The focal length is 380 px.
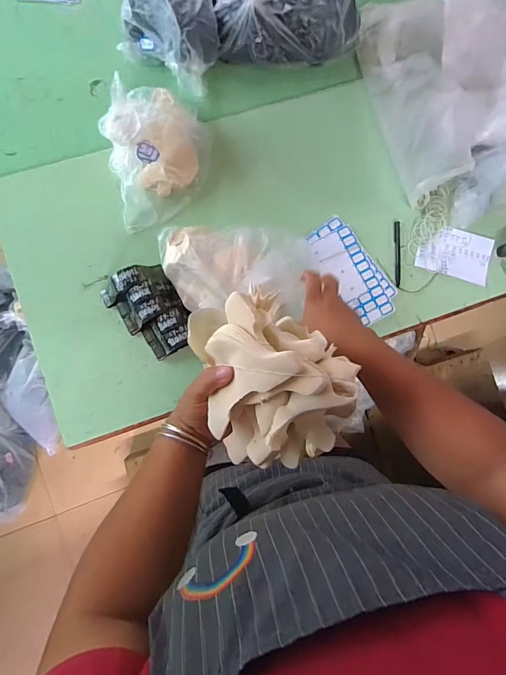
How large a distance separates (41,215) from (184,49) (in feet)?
1.31

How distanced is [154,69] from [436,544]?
895mm

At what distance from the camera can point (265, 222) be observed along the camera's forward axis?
29.02 inches

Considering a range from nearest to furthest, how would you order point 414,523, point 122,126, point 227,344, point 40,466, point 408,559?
point 408,559 → point 414,523 → point 227,344 → point 122,126 → point 40,466

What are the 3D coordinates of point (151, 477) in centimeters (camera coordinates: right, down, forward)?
(-10.5, 14.6, 39.4)

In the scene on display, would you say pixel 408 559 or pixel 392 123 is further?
pixel 392 123

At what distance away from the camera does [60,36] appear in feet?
2.47

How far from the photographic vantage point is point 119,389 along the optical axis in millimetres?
708

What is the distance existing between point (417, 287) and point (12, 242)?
791 millimetres

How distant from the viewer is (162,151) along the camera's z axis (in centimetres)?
69.1

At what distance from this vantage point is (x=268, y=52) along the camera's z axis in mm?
707

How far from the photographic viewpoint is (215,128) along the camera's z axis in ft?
2.50

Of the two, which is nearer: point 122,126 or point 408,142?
point 122,126

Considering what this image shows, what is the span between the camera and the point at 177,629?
0.766 feet

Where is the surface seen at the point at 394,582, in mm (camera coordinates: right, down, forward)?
(78, 135, 209)

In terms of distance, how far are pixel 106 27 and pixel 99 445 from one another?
126.6 centimetres

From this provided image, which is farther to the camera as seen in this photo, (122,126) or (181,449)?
(122,126)

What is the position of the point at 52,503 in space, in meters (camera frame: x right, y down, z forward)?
(-0.711, 0.588, 1.340)

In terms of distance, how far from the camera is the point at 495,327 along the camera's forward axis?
5.079 ft

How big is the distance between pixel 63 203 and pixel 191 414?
1.785 feet

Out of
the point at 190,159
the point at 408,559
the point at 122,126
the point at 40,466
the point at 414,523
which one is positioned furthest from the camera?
the point at 40,466

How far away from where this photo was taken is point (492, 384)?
1.38 meters

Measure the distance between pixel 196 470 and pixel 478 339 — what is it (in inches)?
59.28
